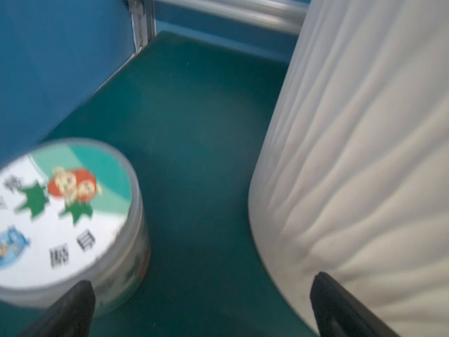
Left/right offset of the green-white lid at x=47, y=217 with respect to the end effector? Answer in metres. 0.069 m to the left
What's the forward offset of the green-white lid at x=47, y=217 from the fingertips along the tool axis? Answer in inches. 0.6 in
